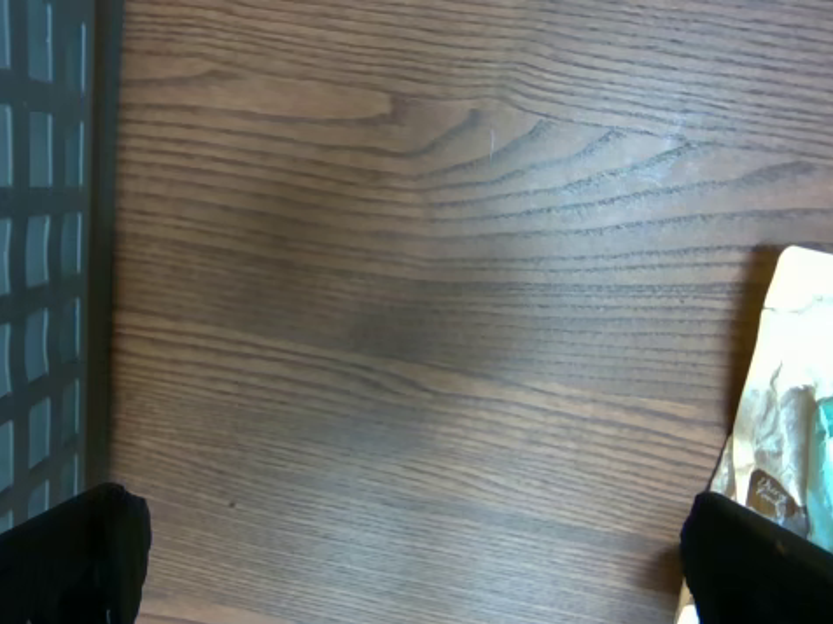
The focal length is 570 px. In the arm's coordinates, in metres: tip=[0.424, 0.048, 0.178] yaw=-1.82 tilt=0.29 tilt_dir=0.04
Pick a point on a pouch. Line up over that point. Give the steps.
Pouch: at (826, 374)
Spot straight below the gripper: (438, 318)
Error right in the picture ≈ 0.163 m
Error up in the picture ≈ -0.013 m
Picture right, in the arm's axes = (cos(yaw), sin(yaw)) = (cos(-1.82), sin(-1.82)) = (-0.247, -0.969)
Picture up, in the arm's axes = (-sin(yaw), cos(yaw)) = (0.969, -0.247)
Move = error right × picture right + error up × picture up = 0.163 × (-0.247, -0.969) + (-0.013) × (0.969, -0.247) = (-0.053, -0.155) m
New position = tip + move = (0.424, 0.048) + (-0.053, -0.155) = (0.371, -0.107) m
Length of the move = √((-0.053)² + (-0.155)²) = 0.164 m
Already lined up (within 0.02 m)? 0.164 ≥ 0.02, so no
